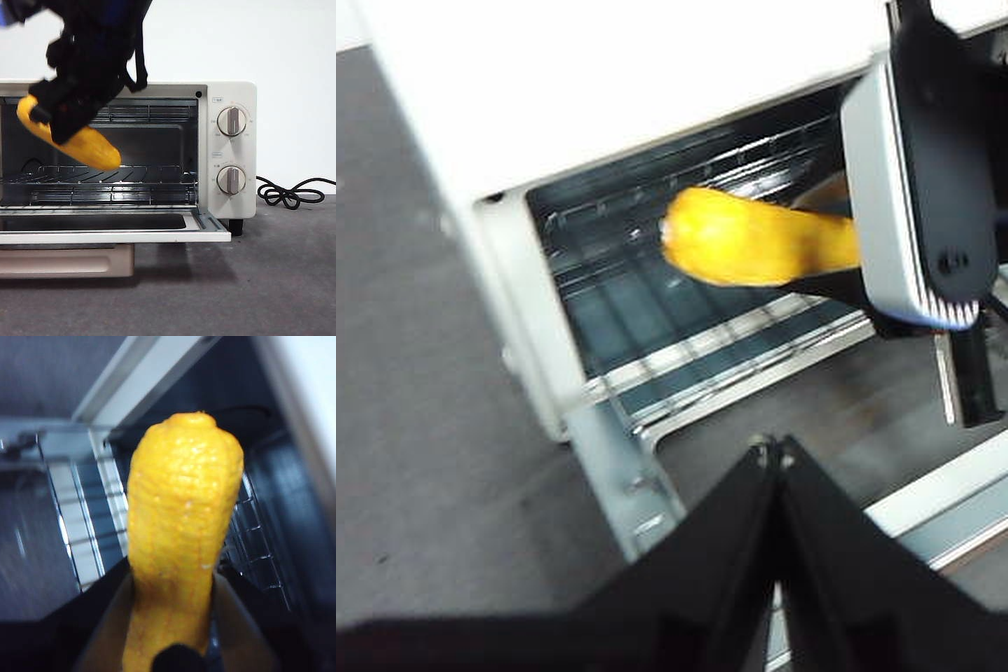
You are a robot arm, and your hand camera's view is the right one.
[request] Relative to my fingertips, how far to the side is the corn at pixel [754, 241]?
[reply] 0.8 cm left
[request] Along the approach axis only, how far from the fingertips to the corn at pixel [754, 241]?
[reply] 16.1 cm
